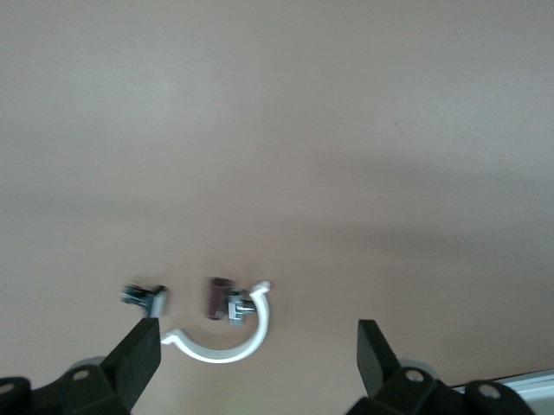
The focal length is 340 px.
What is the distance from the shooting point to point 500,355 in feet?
1.839

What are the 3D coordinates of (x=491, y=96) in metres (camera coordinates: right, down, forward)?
(0.293, -0.159, 0.461)

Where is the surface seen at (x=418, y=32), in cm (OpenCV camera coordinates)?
(18.5, -23.9, 44.3)

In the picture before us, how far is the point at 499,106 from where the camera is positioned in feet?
1.523

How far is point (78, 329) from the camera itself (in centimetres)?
56.4

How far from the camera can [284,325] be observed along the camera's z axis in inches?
21.78

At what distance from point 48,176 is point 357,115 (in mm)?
466

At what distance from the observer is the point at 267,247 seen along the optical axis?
521 millimetres

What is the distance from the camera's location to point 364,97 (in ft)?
1.524

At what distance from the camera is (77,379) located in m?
0.101

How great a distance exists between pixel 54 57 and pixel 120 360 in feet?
1.656

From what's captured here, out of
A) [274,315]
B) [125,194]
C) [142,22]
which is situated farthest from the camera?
[274,315]

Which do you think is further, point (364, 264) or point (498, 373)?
point (498, 373)

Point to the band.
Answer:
[222,355]

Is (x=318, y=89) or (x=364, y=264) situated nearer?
(x=318, y=89)

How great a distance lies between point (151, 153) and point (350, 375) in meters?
0.489

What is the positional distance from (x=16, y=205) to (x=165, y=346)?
0.324 metres

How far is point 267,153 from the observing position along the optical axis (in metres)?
0.486
